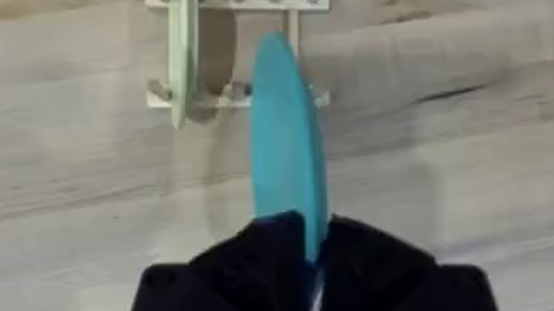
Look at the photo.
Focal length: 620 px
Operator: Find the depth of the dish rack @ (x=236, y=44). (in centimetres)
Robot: roughly 44.3 centimetres
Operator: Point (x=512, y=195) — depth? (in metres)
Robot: roughly 0.456 metres
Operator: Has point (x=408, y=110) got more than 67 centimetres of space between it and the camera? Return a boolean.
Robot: false
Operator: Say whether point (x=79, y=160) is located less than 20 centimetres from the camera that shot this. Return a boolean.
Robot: false
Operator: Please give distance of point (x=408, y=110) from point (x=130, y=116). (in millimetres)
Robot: roughly 200 millimetres
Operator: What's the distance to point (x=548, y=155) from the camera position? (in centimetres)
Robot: roughly 45.6 centimetres
